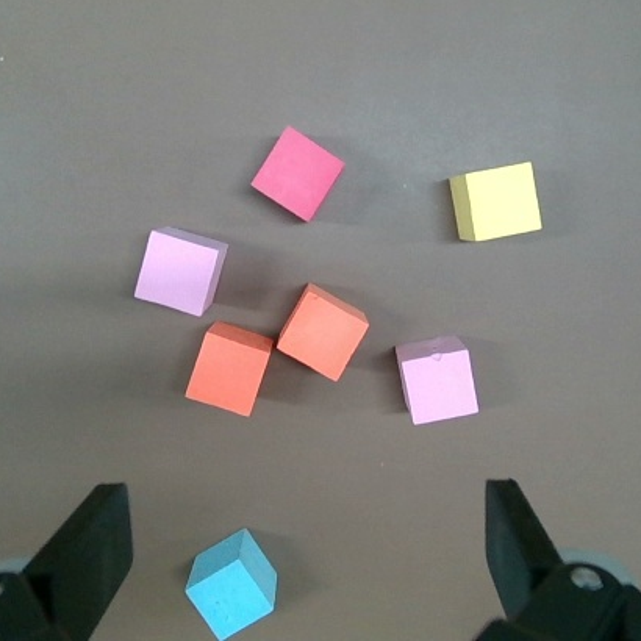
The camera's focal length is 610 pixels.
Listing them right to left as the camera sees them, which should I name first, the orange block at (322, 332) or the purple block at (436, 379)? the purple block
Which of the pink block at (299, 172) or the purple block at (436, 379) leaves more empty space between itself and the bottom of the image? the pink block
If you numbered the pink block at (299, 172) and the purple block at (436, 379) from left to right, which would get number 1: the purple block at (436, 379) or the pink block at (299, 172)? the pink block
